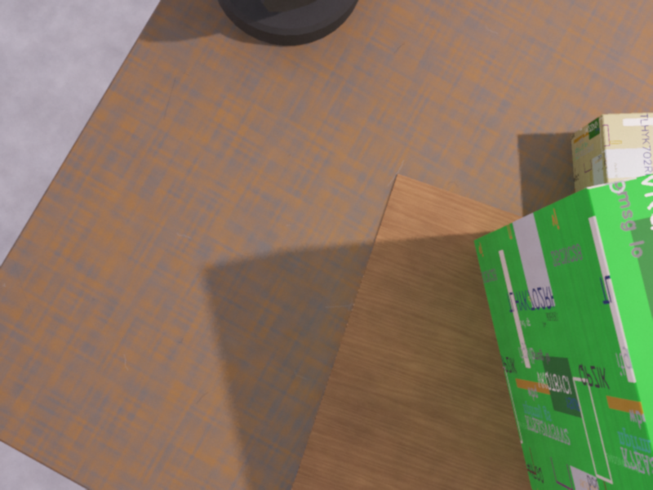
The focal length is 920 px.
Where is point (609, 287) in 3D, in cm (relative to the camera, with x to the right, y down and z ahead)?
(14.6, 2.2, 47.7)

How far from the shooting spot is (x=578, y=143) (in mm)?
748

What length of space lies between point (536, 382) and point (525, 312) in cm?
5.2

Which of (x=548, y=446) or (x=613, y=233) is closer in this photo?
(x=613, y=233)

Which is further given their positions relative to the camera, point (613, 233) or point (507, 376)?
point (507, 376)

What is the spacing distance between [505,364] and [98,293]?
329 millimetres

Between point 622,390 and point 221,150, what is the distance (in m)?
0.39

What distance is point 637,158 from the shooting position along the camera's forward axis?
27.15 inches

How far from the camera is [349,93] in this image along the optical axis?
2.499 ft

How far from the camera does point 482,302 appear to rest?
0.75m

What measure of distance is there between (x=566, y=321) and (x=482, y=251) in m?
0.18

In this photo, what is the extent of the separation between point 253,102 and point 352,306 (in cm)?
18.5

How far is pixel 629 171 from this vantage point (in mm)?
688

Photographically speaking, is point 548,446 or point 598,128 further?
point 598,128

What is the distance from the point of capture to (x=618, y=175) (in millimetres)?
688

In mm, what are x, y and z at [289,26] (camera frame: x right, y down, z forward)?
(-29, -172, 728)

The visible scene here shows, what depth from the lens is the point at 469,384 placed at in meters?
0.74

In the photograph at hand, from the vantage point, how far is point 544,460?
2.222 feet

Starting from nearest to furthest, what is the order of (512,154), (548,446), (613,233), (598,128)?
(613,233), (548,446), (598,128), (512,154)

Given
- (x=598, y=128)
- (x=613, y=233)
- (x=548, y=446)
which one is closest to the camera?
(x=613, y=233)

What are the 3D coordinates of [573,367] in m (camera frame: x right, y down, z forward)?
(0.151, 0.075, 0.564)

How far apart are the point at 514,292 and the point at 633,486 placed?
188mm

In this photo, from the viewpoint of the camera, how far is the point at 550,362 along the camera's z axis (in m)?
0.61
